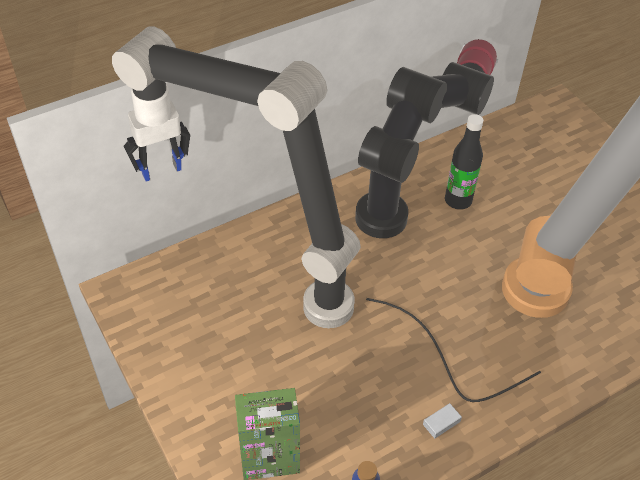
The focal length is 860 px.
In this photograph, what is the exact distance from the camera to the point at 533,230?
1.614 m

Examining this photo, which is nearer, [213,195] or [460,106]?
[460,106]

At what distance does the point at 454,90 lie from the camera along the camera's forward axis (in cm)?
170.5

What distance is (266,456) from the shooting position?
54.49 inches

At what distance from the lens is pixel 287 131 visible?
132.8 cm

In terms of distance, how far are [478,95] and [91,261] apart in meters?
0.898

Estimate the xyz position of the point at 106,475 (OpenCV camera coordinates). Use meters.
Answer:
(-0.548, 0.605, 2.210)

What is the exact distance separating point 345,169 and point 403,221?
1.325 feet

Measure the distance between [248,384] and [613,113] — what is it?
2.105m

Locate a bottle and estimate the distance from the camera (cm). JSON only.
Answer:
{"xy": [465, 166], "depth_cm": 174.0}

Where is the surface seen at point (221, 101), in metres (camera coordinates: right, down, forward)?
(-0.201, -0.282, 1.755)

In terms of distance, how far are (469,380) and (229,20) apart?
2272mm

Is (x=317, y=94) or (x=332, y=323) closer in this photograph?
(x=317, y=94)

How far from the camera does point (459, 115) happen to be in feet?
7.321

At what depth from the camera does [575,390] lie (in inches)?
61.60

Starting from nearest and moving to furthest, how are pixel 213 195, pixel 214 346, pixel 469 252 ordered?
pixel 214 346 → pixel 469 252 → pixel 213 195

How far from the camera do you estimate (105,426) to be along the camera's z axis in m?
2.298

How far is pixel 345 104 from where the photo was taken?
196.4 cm
